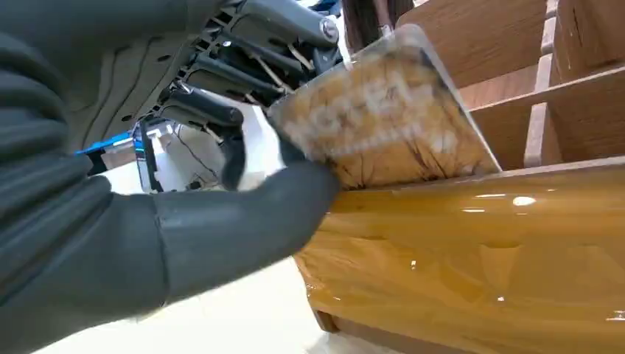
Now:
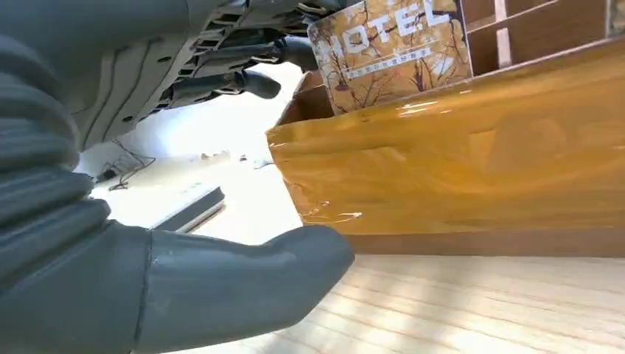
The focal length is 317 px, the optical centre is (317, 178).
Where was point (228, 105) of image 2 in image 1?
hidden
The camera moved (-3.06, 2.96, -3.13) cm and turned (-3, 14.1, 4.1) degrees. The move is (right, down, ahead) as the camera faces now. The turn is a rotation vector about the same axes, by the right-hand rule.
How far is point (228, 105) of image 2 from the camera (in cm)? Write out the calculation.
In image 1: hidden, so can't triangulate
Depth by eye ≈ 47.9 cm
